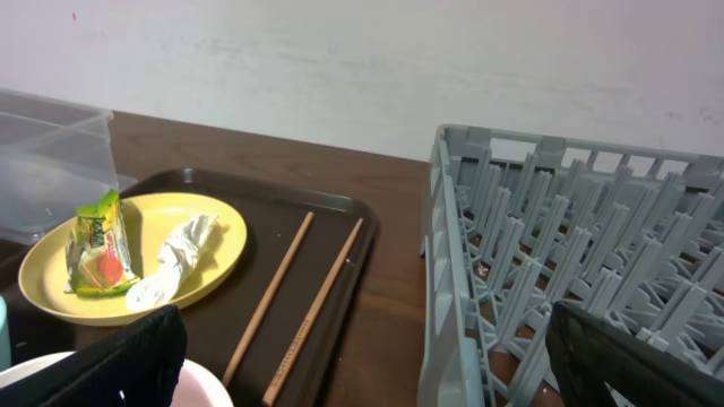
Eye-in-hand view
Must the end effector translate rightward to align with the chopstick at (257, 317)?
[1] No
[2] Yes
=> [1]
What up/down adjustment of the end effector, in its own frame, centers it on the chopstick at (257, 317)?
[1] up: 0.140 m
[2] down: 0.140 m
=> [2]
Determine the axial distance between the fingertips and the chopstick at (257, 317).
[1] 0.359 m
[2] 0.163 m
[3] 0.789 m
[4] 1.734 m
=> [2]
